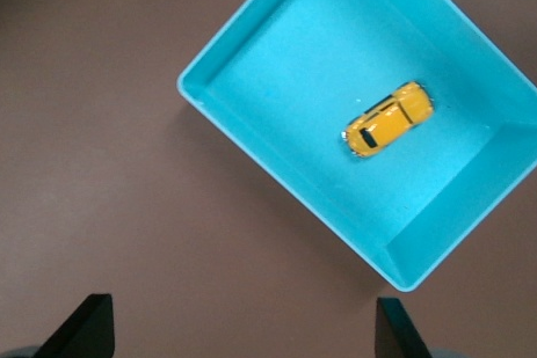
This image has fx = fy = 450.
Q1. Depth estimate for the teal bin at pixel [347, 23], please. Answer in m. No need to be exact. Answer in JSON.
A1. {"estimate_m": 0.53}

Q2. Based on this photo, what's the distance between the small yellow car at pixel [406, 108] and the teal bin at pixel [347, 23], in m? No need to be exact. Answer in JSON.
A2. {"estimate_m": 0.12}

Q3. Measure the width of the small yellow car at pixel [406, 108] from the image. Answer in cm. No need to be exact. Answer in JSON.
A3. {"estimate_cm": 4}

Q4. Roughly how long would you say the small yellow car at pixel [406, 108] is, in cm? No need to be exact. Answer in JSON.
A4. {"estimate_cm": 11}

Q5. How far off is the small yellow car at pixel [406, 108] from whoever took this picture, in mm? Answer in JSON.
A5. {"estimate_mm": 512}

